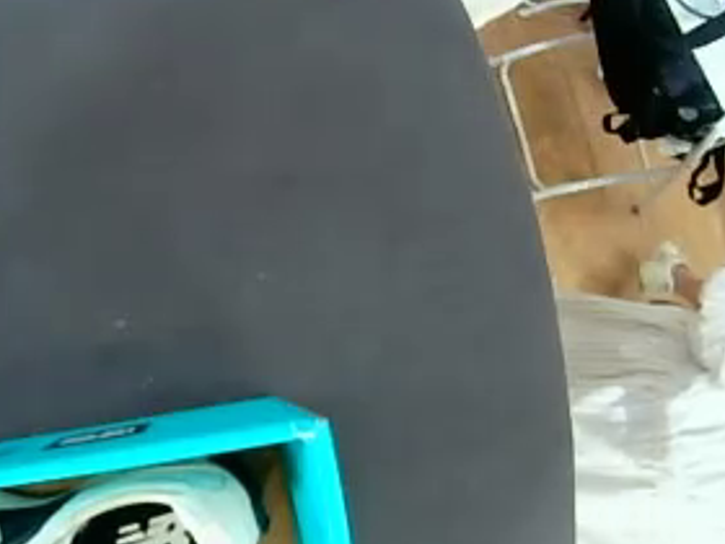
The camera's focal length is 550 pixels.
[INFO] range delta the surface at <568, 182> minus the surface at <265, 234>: 40.7 inches
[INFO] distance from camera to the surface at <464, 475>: 15.2 inches
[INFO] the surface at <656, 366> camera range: 24.6 inches
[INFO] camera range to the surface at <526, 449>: 15.9 inches
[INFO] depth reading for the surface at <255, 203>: 14.7 inches
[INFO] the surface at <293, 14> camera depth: 16.2 inches
